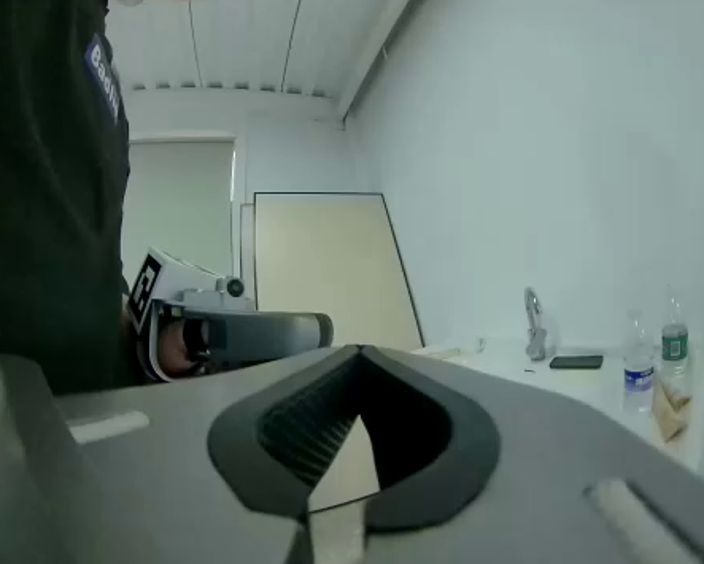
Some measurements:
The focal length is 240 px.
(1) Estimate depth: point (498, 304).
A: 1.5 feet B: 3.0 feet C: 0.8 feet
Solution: B
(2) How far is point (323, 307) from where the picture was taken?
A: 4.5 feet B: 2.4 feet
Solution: A
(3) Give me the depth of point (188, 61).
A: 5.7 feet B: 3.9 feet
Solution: B
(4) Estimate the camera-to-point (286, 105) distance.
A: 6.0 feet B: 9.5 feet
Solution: A
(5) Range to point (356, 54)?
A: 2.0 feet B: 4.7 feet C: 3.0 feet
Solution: B
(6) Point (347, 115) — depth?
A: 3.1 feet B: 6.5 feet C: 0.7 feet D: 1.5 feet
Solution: B
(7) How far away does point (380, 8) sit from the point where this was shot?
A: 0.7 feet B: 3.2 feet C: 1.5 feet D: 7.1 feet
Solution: B
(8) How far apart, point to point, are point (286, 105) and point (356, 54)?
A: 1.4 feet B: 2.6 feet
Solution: B
